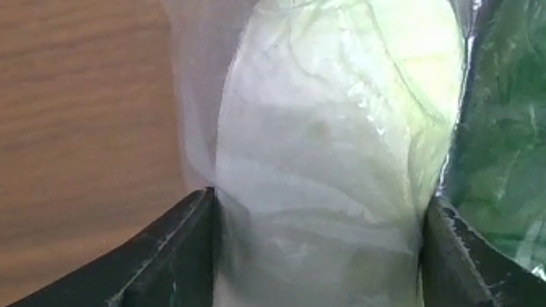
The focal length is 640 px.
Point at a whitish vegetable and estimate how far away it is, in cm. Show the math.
Position in the image: (342, 85)
Endpoints: (217, 176), (424, 207)
Size in the image = sqrt((424 - 217)^2 + (207 - 176)^2) = 209 px
Actual size: about 4.4 cm
Depth = focal length * actual size / size in the image = 640 * 4.4 / 209 = 13.5 cm
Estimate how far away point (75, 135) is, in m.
0.191
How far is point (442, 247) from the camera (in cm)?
11.3
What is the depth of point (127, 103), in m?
0.189
